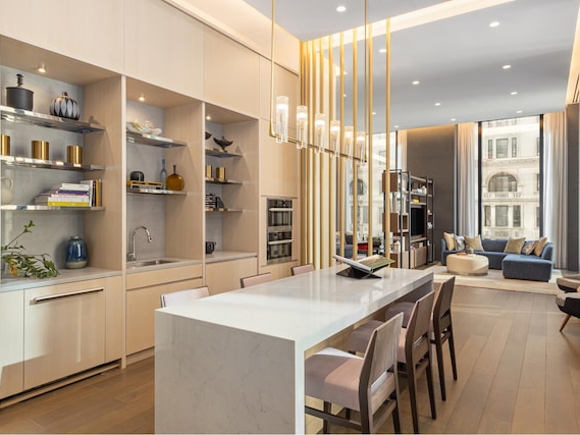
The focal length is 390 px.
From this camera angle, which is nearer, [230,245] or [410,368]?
[410,368]

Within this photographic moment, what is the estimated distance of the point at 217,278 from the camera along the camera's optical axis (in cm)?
436

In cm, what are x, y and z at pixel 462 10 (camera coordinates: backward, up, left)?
(-444, 237, -198)

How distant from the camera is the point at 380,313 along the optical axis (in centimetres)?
325

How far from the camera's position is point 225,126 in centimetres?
512

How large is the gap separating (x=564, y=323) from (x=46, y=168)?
539 centimetres

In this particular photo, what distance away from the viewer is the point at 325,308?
2125 mm

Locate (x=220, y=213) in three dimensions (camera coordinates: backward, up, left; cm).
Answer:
(-518, 5, 90)

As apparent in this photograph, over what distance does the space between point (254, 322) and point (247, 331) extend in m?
0.13

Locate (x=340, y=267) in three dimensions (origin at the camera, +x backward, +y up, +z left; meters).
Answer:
(-3.80, -0.49, -0.50)

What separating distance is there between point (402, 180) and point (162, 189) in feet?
19.0

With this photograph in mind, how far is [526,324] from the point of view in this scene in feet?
15.0

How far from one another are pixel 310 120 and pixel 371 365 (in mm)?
4135

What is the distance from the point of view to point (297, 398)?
5.10ft

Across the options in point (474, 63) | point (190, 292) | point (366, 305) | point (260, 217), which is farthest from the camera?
point (474, 63)

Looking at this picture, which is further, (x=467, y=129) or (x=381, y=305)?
(x=467, y=129)

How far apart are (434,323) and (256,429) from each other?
1605 millimetres

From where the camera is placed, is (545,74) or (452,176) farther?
(452,176)

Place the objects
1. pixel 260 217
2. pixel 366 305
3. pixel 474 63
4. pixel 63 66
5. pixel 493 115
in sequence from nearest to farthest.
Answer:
pixel 366 305 → pixel 63 66 → pixel 260 217 → pixel 474 63 → pixel 493 115

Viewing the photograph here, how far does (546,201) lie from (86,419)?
10181mm

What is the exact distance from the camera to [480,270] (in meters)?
8.08

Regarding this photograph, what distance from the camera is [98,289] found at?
10.5ft

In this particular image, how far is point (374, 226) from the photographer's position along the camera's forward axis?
39.4 ft
